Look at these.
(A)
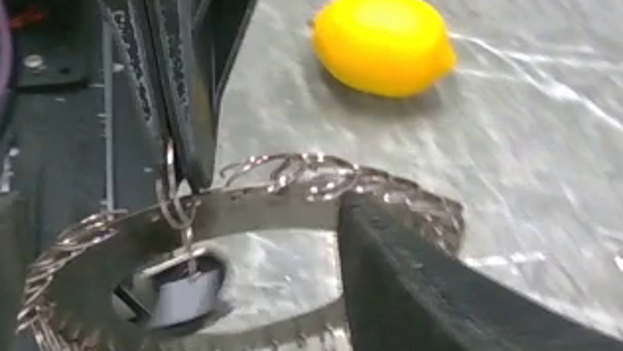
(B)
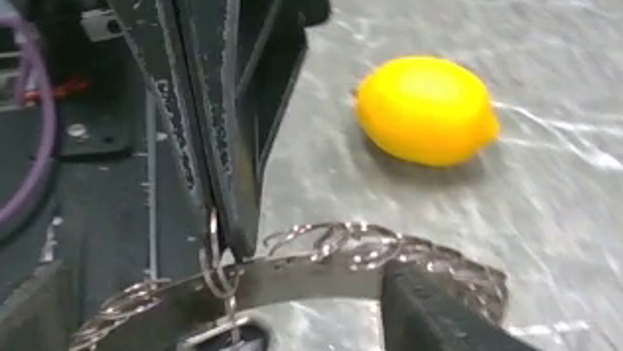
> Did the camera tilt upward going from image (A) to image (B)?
yes
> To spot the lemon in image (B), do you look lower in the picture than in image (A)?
yes
